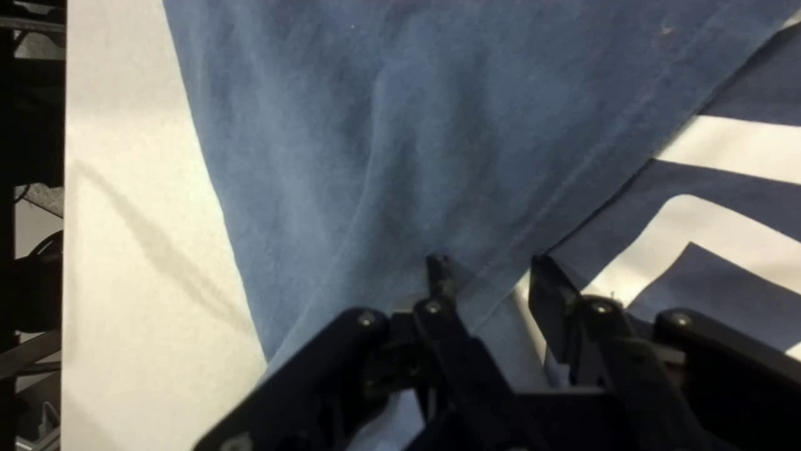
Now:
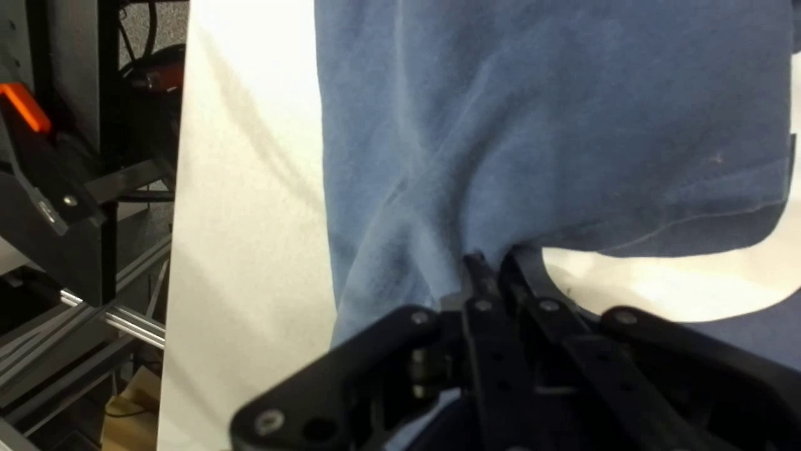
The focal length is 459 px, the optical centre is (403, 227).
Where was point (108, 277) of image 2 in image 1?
out of view
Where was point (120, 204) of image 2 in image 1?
[19, 378]
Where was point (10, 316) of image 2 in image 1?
out of view
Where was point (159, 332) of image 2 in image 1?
out of view
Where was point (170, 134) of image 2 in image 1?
hidden
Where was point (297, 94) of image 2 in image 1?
[153, 282]
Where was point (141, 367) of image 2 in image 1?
out of view
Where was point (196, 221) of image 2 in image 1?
[81, 395]
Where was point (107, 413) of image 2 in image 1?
out of view
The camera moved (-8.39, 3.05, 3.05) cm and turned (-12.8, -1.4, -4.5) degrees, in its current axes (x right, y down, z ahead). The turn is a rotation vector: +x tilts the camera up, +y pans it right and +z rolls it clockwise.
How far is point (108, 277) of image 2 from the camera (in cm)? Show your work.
Match in image 1: out of view, so can't triangulate
Depth: about 42.2 cm
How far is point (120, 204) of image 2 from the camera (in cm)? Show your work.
Match in image 1: (19, 378)
Lens distortion: small
With the camera's turn undone = (19, 378) rotated by (12.8, 1.4, 4.5) degrees = (46, 241)
Parallax in x = 46 - 120 = -74 px
Pixels from centre = 46 - 403 = -357 px
Depth = (focal length * move right - pixels from centre * move ahead) / parallax = (459 * (-8.39) - (-357) * 3.05) / (-74) = (-3851.01 - (-1088.85)) / (-74) = -2762.16 / (-74) = 37.3 cm
